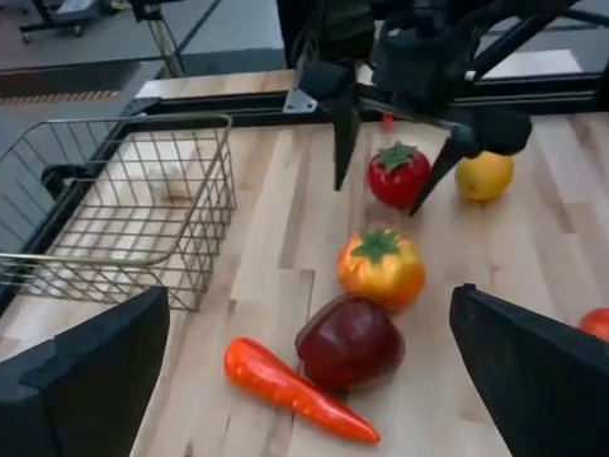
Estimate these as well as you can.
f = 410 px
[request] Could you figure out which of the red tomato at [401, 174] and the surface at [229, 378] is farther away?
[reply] the red tomato at [401, 174]
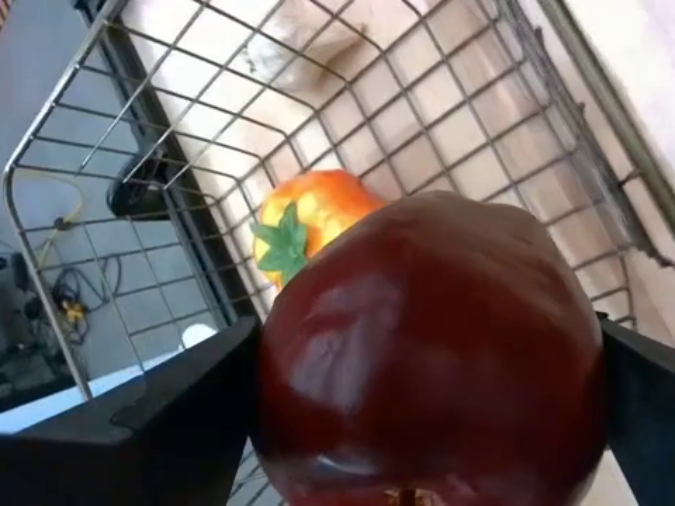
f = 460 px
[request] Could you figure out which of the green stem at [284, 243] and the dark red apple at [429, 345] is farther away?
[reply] the green stem
